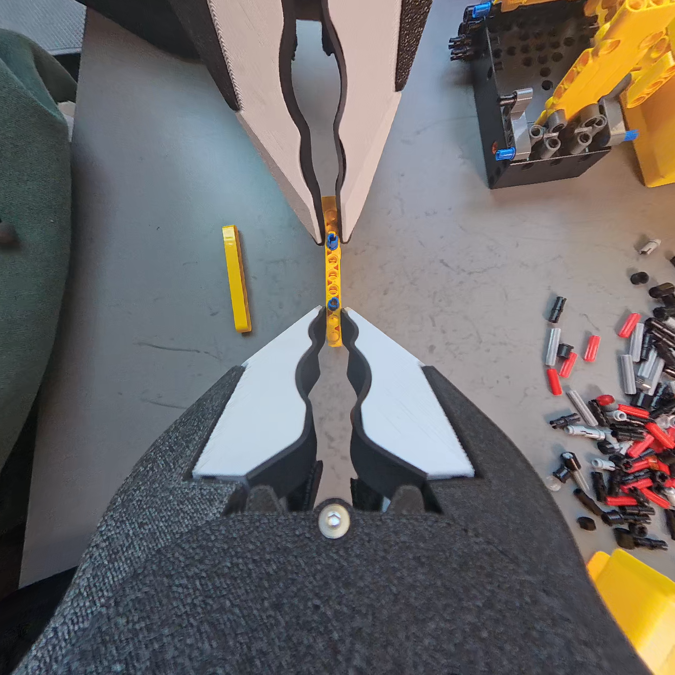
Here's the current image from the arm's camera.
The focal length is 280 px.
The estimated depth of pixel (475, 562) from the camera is 4.7 cm.
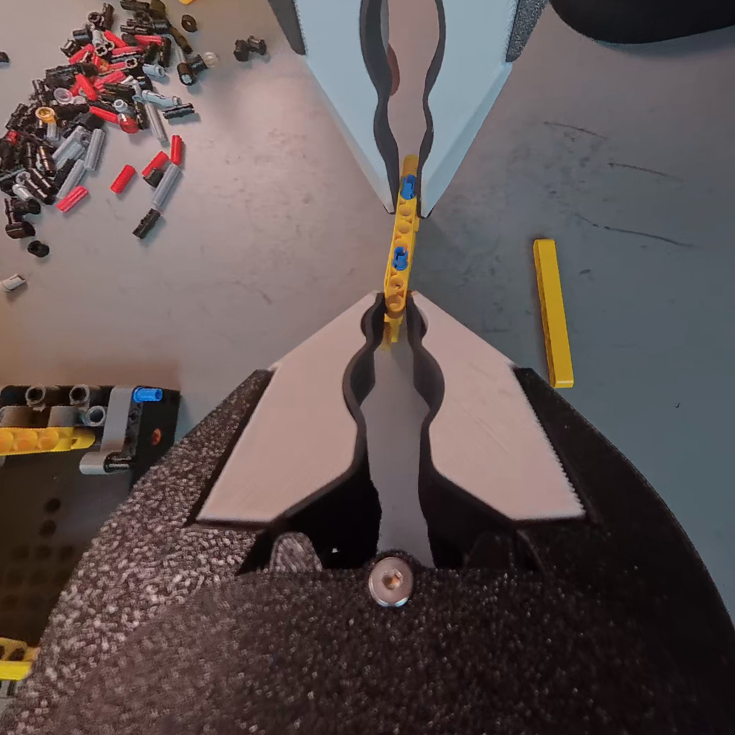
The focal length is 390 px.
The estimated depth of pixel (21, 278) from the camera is 20.1 cm.
